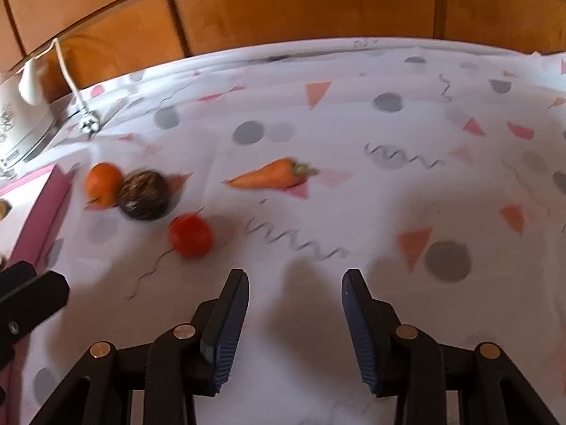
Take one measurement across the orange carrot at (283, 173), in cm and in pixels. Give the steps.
Real size ≈ 5.4 cm
Opposite edges: (241, 189), (309, 165)
Size in the image = √((309 - 241)² + (189 - 165)²) = 72 px
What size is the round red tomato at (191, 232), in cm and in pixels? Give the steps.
Real size ≈ 2.9 cm
Opposite edges: (191, 212), (191, 259)
Size in the image = 259 - 212 = 47 px
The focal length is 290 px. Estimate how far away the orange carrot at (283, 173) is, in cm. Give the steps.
Depth = focal length · real size / size in the image = 290 · 5.4 / 72 = 21.8 cm
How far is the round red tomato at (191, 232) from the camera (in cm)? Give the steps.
Depth = focal length · real size / size in the image = 290 · 2.9 / 47 = 17.9 cm
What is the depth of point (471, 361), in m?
0.064
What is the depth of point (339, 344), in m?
0.131
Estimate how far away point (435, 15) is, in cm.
32.0
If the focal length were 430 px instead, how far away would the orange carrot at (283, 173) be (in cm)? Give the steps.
Depth = focal length · real size / size in the image = 430 · 5.4 / 72 = 32.2 cm
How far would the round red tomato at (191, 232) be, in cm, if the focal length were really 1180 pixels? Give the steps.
Depth = focal length · real size / size in the image = 1180 · 2.9 / 47 = 72.8 cm
